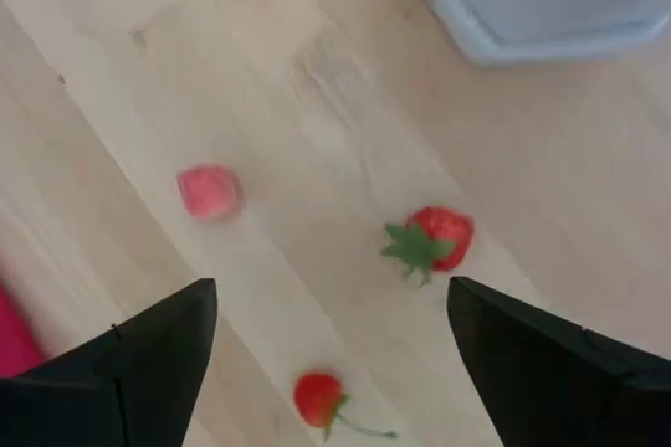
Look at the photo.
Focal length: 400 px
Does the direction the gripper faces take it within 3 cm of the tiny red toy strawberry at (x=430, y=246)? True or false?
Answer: False.
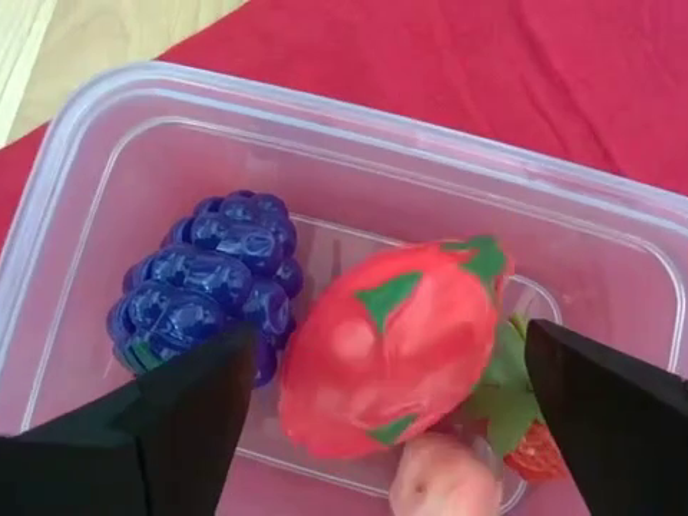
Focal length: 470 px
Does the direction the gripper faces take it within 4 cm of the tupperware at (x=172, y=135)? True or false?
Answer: False.
